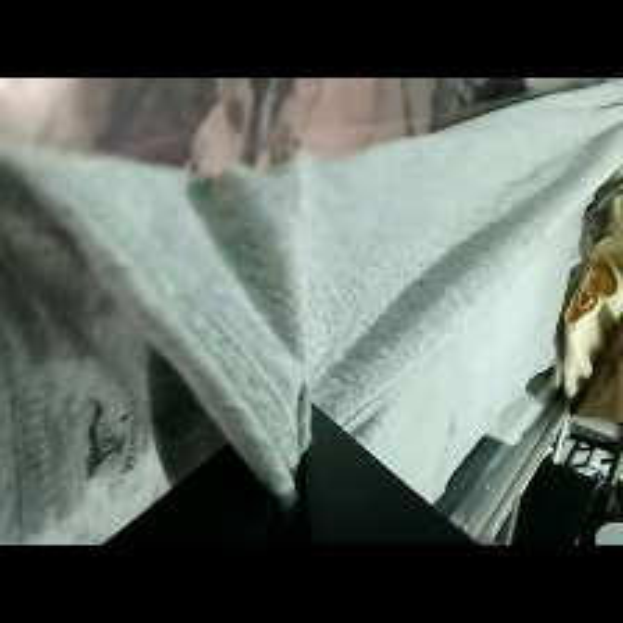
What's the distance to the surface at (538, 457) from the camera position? I'd say 850 mm.
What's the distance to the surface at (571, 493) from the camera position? I'd say 799 mm.
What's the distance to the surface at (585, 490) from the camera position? I'd say 796 mm.
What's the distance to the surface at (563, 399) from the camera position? I'd say 963 mm.
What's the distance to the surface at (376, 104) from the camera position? I'd say 337 mm.
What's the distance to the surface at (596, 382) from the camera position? I'd say 935 mm.
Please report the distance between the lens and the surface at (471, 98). 421 mm from the camera.
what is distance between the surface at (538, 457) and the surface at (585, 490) ~71 mm
